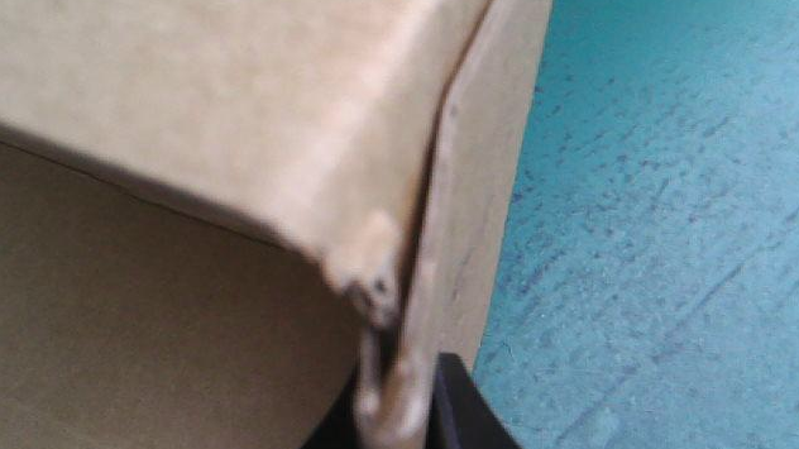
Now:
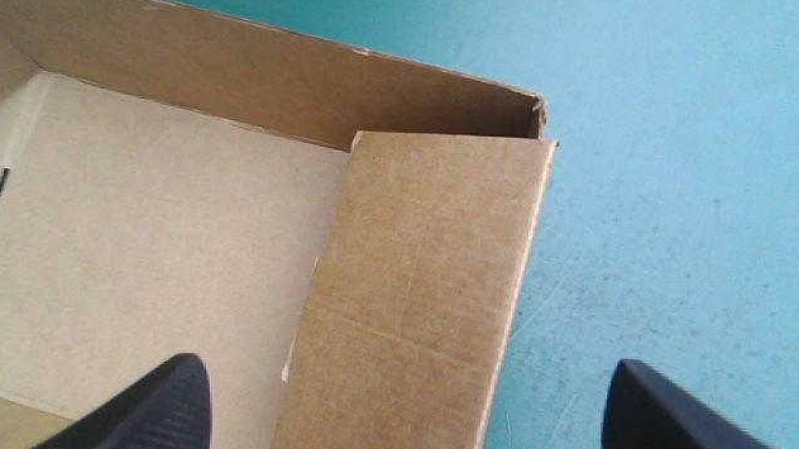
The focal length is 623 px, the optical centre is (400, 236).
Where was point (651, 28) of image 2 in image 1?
out of view
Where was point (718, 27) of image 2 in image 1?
out of view
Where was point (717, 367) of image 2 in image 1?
out of view
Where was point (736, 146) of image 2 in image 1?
out of view
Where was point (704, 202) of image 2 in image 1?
out of view
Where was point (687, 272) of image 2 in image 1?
out of view
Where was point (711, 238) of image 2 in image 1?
out of view
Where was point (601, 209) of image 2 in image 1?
out of view
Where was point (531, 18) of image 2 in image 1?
out of view
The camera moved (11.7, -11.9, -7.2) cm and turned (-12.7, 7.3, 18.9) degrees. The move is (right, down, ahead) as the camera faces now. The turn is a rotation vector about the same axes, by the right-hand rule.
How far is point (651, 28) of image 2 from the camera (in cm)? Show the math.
Same point in image 1: out of view, so can't triangulate
Depth: about 33.9 cm
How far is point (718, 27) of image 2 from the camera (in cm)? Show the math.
Same point in image 1: out of view, so can't triangulate
Depth: about 33.7 cm
